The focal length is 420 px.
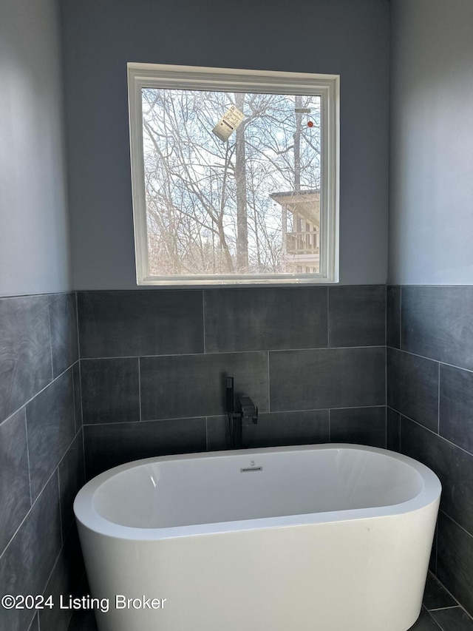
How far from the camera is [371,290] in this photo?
2521 mm

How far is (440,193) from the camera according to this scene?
2014mm

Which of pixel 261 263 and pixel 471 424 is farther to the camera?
pixel 261 263

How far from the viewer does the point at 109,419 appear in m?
2.34

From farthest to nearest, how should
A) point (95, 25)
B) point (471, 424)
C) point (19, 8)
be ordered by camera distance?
point (95, 25), point (471, 424), point (19, 8)

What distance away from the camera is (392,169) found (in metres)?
2.45

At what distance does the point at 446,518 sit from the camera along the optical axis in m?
2.01

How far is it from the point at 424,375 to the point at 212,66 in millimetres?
1987

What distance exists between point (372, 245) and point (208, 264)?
39.0 inches

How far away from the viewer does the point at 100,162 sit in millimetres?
2230

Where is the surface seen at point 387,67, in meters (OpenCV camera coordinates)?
(0.88, -1.43, 2.43)

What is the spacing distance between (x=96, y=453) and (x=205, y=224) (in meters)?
1.44

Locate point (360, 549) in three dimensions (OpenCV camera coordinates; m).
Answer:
(0.47, 0.89, 1.60)

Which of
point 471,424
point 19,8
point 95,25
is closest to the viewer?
point 19,8

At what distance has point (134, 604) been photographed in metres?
1.52

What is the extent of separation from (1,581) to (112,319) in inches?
53.0

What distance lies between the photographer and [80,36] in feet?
7.06

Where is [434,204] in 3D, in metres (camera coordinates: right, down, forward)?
(0.97, -0.54, 2.06)

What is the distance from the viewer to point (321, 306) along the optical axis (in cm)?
248

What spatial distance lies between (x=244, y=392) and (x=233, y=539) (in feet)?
3.29

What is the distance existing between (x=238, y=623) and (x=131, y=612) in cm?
40

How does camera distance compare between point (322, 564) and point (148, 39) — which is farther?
point (148, 39)

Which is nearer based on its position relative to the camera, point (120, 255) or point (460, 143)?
point (460, 143)
